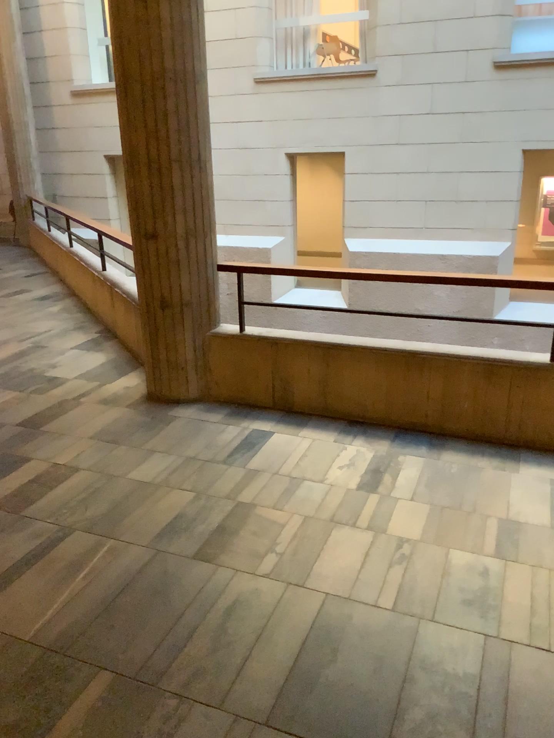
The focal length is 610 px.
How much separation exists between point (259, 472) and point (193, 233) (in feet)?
5.10

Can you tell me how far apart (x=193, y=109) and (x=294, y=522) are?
7.82 feet

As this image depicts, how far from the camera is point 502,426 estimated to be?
344cm

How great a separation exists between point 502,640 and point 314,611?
65 centimetres

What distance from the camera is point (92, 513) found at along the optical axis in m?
2.86

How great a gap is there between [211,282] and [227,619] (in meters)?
2.28

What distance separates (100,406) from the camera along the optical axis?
4059mm

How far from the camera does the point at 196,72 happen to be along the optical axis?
349 cm

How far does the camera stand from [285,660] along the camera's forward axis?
2016 mm

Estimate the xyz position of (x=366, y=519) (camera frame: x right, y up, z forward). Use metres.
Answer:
(0.41, -0.72, 2.79)

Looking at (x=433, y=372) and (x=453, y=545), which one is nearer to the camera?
(x=453, y=545)

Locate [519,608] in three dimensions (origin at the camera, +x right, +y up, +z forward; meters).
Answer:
(0.88, -0.89, 2.21)

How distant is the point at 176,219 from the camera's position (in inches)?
146

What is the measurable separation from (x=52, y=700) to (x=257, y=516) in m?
1.16

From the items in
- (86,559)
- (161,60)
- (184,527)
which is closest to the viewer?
(86,559)

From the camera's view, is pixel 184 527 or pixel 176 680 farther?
pixel 184 527

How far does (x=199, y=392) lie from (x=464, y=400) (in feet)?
5.62

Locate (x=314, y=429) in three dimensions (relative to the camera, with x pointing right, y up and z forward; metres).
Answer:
(0.23, -0.41, 3.69)

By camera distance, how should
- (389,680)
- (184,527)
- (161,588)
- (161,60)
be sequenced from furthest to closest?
(161,60) → (184,527) → (161,588) → (389,680)

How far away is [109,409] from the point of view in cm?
401

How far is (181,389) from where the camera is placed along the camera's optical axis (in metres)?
4.09

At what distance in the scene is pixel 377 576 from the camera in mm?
2398

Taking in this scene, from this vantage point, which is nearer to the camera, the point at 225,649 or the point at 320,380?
the point at 225,649
